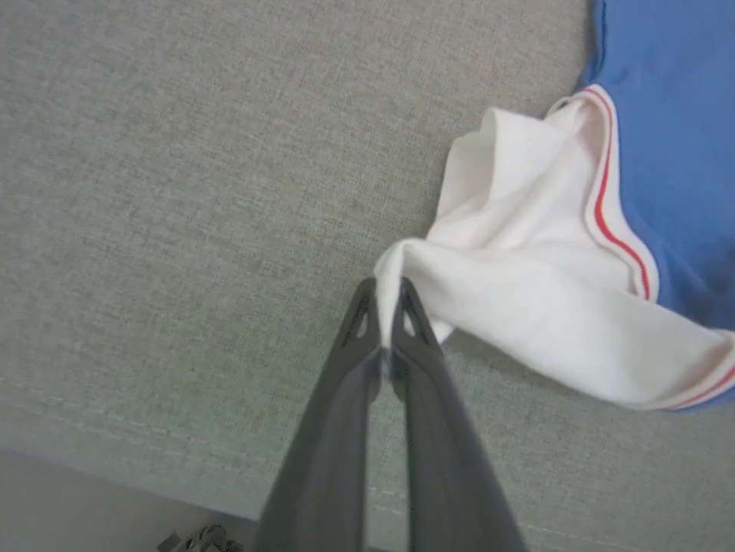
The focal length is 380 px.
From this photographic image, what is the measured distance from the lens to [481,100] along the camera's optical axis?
14.9 centimetres

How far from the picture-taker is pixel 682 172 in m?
0.170

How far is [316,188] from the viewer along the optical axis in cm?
13.0

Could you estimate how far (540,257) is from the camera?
0.127m

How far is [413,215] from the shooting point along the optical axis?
0.137 meters

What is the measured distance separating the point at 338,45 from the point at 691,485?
0.796ft

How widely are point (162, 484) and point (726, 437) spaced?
239 millimetres

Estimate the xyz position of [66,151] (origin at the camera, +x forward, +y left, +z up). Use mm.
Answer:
(115, 94, 39)

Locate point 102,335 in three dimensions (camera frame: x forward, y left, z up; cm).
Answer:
(11.2, 7.9, -1.8)

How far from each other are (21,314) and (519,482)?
0.577 ft

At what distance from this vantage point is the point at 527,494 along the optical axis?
0.471 ft

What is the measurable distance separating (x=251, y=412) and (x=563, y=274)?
110mm

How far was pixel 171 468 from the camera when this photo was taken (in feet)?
0.372

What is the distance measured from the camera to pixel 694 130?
0.177m

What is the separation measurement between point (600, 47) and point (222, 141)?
0.176 metres

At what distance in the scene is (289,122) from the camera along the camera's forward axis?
0.429ft

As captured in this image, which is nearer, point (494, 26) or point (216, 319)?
point (216, 319)

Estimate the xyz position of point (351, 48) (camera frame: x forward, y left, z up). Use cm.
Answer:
(14.0, 0.6, 8.7)

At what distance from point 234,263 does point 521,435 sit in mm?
123

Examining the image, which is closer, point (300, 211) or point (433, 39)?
point (300, 211)
